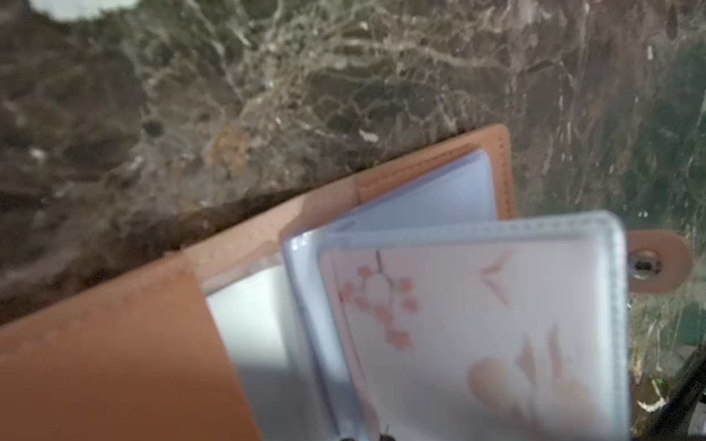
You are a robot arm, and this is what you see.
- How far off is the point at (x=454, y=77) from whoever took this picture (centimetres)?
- Roughly 11.5 cm.
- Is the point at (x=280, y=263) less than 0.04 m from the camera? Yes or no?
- no
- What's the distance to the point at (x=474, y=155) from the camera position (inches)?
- Close to 4.4 in.
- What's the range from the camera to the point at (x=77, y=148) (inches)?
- About 2.6 in from the camera.
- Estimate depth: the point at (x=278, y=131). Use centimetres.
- About 8.7 cm.
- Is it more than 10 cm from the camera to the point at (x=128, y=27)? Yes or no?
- no
